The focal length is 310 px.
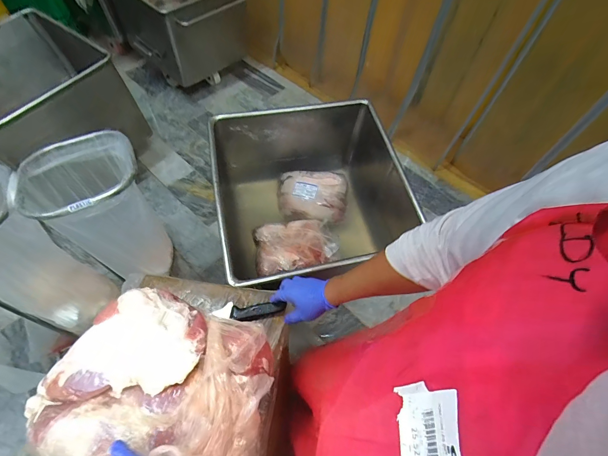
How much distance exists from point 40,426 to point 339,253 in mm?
936

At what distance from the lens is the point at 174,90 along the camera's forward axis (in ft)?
6.68

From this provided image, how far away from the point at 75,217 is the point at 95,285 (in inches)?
19.91

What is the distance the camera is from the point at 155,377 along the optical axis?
1.606 feet

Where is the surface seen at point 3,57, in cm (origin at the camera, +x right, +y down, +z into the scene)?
(-137.9, -78.2, 141.2)

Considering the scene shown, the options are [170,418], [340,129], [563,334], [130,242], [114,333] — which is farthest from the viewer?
[340,129]

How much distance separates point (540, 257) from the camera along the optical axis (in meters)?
0.21

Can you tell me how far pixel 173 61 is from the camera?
1.99 metres

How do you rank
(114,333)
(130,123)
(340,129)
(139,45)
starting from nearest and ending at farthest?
(114,333), (340,129), (130,123), (139,45)

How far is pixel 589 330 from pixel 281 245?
3.474 ft

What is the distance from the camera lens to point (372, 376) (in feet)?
0.94

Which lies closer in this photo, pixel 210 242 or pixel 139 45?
pixel 210 242

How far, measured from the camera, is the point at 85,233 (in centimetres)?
91.3

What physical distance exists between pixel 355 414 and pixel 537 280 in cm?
18.7

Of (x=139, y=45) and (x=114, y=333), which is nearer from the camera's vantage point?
(x=114, y=333)

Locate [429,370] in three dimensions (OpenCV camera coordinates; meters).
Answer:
(0.093, 0.105, 0.227)

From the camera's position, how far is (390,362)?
275 mm

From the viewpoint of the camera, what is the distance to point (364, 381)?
0.30m

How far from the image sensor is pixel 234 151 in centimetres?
129.1

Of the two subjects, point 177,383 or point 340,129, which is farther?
point 340,129

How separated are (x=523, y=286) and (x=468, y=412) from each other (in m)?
0.09

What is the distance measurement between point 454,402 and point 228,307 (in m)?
0.61

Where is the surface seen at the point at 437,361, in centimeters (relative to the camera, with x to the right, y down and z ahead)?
(9.9, 9.9, 22.7)
